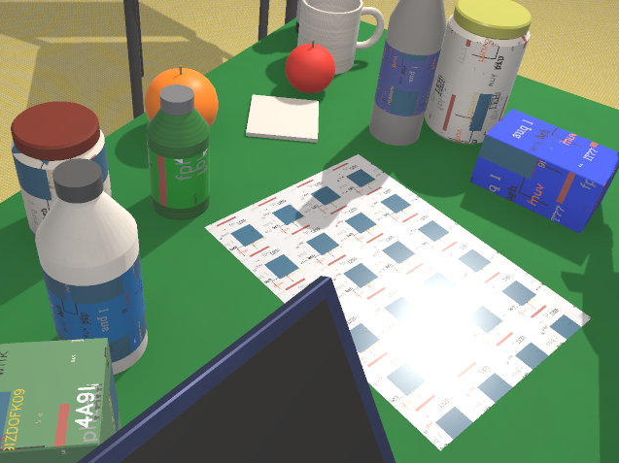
Input: Is the mug at <336, 25> further back in the scene than the jar at <477, 67>?
Output: yes
Input: What's the z-distance of the point at <338, 182> from the camera?
Output: roughly 0.722m
Input: What's the straight distance from the mug at <336, 25> over to the box at <36, 416>?
Output: roughly 0.638m
Input: Under 0.7m from the camera, the box at <36, 416>?
Output: yes
